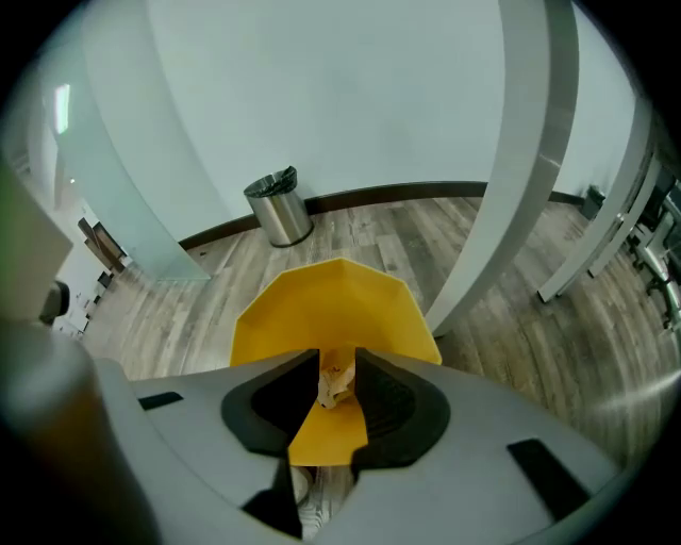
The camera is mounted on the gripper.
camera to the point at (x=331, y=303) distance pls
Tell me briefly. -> The depth at the point at (x=331, y=303) is 26.4 cm.
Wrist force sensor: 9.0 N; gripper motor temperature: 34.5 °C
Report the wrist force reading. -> 9.0 N
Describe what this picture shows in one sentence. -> A gripper holds a crumpled brownish item in front of a yellow, angular open object, with a wood-look floor, a lined bin and a pale wall beyond.
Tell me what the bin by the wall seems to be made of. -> Shiny metal
